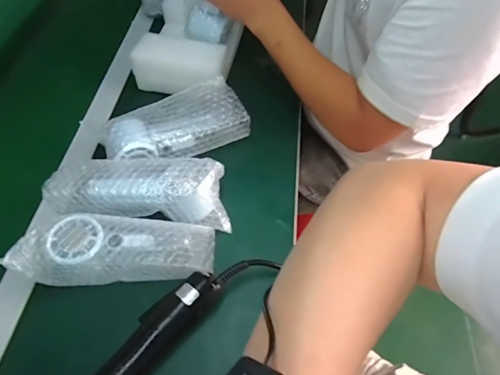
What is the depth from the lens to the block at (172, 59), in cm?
58.5
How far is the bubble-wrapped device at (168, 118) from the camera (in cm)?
50.5
